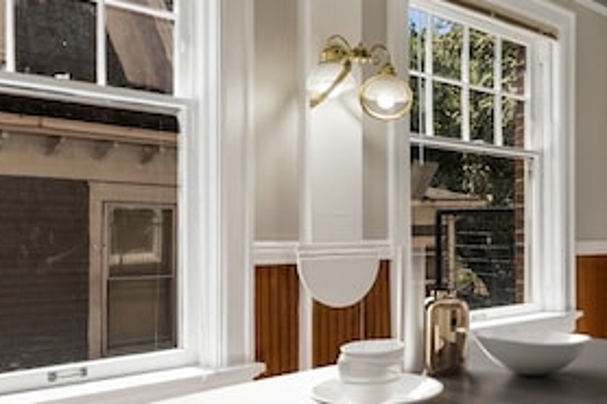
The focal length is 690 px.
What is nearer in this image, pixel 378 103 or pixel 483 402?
pixel 483 402

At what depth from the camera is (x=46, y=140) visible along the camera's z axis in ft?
7.66

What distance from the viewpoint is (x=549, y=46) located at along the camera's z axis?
3.83 m

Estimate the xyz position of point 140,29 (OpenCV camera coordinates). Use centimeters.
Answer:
(-52, -58, 251)

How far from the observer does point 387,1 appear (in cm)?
302

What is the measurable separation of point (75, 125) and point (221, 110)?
0.46m

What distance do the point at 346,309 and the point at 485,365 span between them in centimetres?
95

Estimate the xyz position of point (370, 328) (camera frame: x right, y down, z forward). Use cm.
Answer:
(29, 54, 288)

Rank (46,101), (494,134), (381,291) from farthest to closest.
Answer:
(494,134)
(381,291)
(46,101)

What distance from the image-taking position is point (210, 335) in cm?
250

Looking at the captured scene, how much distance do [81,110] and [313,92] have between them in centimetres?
79

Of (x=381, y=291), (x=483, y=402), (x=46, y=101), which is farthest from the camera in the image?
(x=381, y=291)

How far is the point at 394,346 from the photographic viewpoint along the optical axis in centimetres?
160

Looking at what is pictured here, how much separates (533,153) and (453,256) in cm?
84

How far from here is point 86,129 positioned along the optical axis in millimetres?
2402

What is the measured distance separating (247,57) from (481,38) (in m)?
1.55

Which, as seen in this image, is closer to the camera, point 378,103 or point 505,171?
point 378,103

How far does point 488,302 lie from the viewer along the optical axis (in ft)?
11.8

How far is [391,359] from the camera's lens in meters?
1.56

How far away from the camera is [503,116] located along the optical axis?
12.0 ft

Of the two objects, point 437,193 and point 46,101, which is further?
point 437,193

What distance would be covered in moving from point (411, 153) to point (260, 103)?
0.89 metres

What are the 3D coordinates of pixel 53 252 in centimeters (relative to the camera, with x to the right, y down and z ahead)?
(-75, 16, 234)
